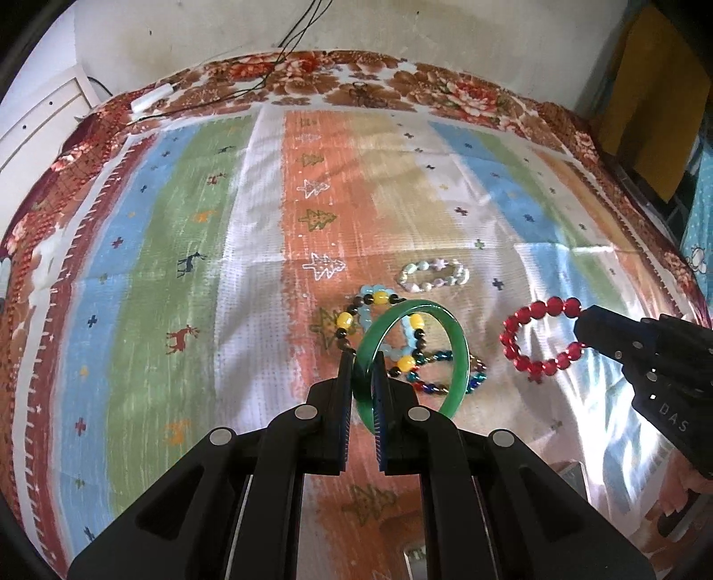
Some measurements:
At what distance from the camera does the surface at <424, 183> appear?
A. 14.8 in
B. 39.3 in
C. 24.1 in
D. 9.0 in
A
Depth difference? the surface at <551, 153> vs. the surface at <437, 258>.
A. 14.0 in
B. 22.1 in
C. 5.6 in
D. 8.8 in
A
Distance from camera: which is greater, the surface at <487, 347> or the surface at <172, 116>?
A. the surface at <487, 347>
B. the surface at <172, 116>
B
Checking: how far is the surface at <463, 275> from my camera right now?
A. 11.1 in
B. 17.0 in
C. 40.0 in
D. 26.1 in
A
Need depth of the surface at <284, 168> from the camera.
A. 14.0 in
B. 65.2 in
C. 30.2 in
A
If I drew a straight line from the surface at <284, 168> to the surface at <487, 347>, how long would it be?
A. 3.2 in
B. 6.6 in
C. 13.8 in
D. 1.5 in
C
